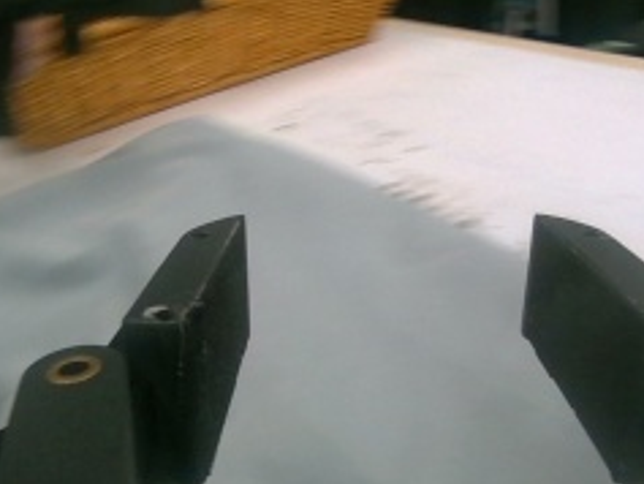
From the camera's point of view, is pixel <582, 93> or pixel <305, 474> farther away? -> pixel <582, 93>
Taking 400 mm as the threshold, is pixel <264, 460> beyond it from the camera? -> No.
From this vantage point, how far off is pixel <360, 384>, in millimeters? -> 195
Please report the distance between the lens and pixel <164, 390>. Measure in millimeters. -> 69
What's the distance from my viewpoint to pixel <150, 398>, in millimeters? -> 70
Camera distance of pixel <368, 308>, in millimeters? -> 223
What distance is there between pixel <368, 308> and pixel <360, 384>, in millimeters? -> 36
